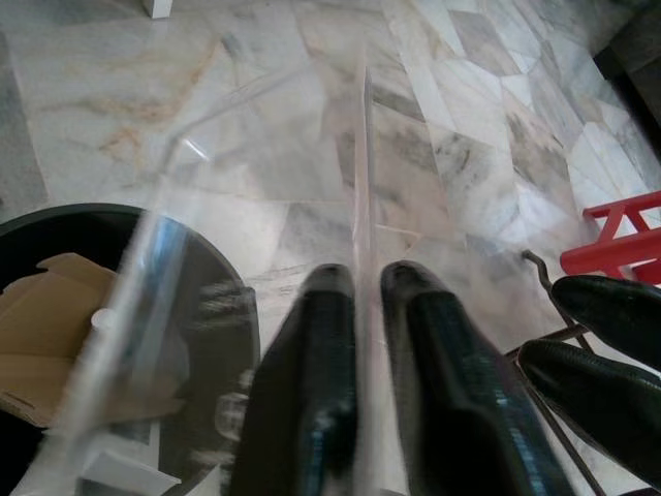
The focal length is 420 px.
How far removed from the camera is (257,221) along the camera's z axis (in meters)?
0.880

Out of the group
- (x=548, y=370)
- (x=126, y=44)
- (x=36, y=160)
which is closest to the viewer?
(x=548, y=370)

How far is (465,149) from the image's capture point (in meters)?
1.082

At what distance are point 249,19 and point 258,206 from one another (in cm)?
39.6

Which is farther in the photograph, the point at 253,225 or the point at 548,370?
the point at 253,225

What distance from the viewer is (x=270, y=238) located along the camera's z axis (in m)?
0.862

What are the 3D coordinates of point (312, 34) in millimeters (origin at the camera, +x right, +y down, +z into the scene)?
(-50, -463, 932)

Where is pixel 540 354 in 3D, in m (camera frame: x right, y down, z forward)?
(0.067, 0.037, 0.136)

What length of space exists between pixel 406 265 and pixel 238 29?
92.7 cm

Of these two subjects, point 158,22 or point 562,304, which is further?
point 158,22

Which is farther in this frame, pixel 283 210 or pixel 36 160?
pixel 283 210

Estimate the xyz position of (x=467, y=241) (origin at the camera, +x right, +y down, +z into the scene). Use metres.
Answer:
(0.300, -0.004, 0.953)

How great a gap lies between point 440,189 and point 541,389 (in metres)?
0.874

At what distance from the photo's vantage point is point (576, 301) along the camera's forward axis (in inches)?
6.24

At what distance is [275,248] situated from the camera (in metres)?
0.853

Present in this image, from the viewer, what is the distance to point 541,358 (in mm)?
136

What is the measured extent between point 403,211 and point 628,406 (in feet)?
2.539

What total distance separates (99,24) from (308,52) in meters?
0.420

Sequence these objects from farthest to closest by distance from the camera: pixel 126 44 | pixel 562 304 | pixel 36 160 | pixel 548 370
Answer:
pixel 126 44 → pixel 36 160 → pixel 562 304 → pixel 548 370

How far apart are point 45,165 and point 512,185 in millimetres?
1053

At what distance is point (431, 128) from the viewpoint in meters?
1.037

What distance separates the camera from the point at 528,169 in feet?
3.953

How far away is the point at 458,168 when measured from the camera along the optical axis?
103.8cm
